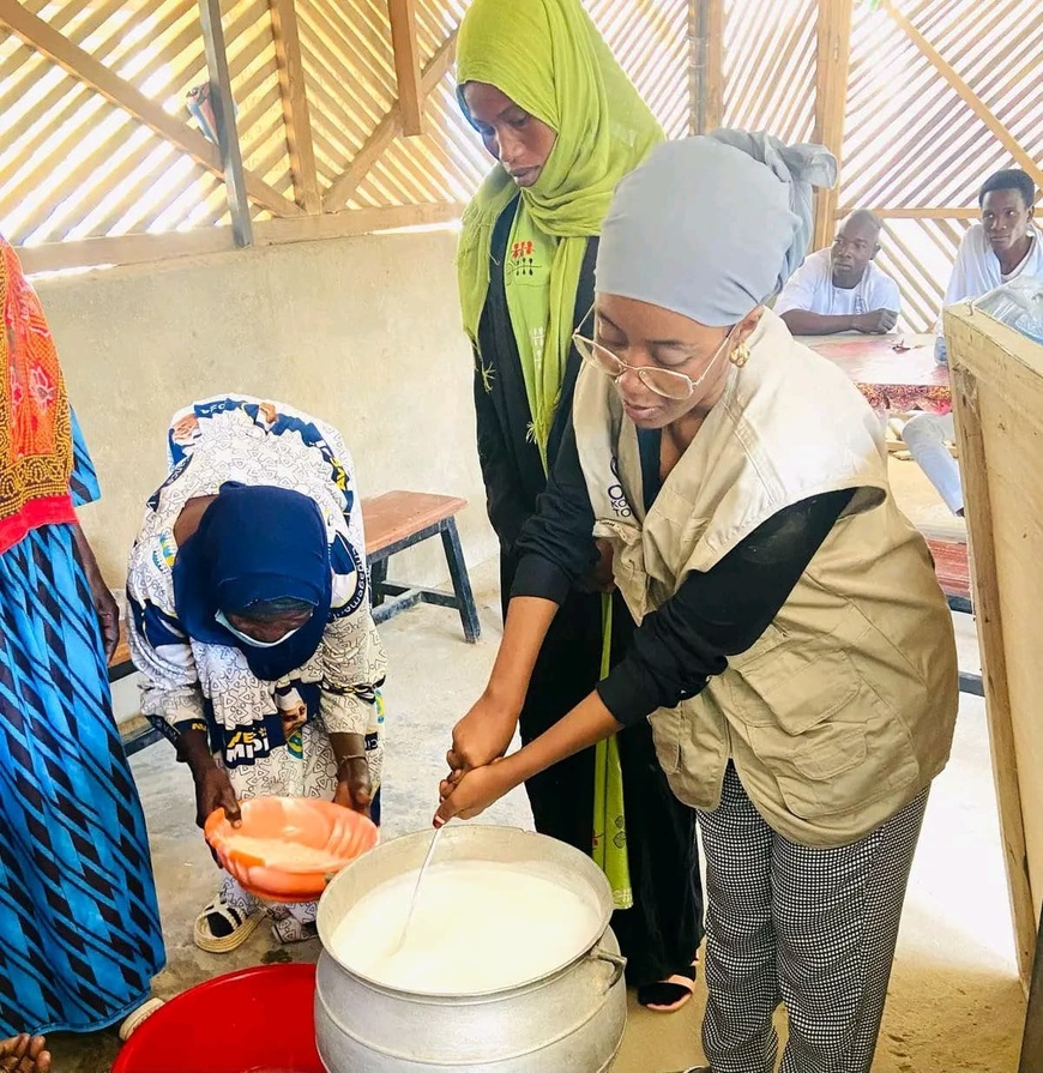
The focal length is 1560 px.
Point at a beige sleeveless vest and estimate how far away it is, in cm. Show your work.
Pixel: (836, 625)
Endpoints: (731, 369), (868, 830)
Size in pixels = sqrt((868 - 731)^2 + (830 - 369)^2) = 481 px
True size ≈ 60.3 cm
Depth = focal length * true size / size in pixels = 1560 * 60.3 / 481 = 195.6 cm
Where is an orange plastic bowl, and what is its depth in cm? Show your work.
Pixel: (289, 844)
Endpoints: (213, 850), (377, 839)
Size in pixels = sqrt((377 - 213)^2 + (850 - 839)^2) = 164 px
True size ≈ 23.6 cm
Depth = focal length * true size / size in pixels = 1560 * 23.6 / 164 = 224.5 cm
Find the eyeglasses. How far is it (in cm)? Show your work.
Pixel: (645, 373)
Endpoints: (579, 355), (703, 380)
Size in pixels = sqrt((703 - 579)^2 + (380 - 355)^2) = 126 px
True size ≈ 15.0 cm
Depth = focal length * true size / size in pixels = 1560 * 15.0 / 126 = 185.7 cm
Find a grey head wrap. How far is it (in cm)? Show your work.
Pixel: (712, 223)
Endpoints: (597, 283), (834, 161)
Size in pixels = sqrt((834 - 597)^2 + (283 - 161)^2) = 267 px
True size ≈ 30.6 cm
Depth = focal length * true size / size in pixels = 1560 * 30.6 / 267 = 178.8 cm
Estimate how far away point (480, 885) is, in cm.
187.6
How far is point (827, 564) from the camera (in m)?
1.901
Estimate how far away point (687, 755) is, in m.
2.063
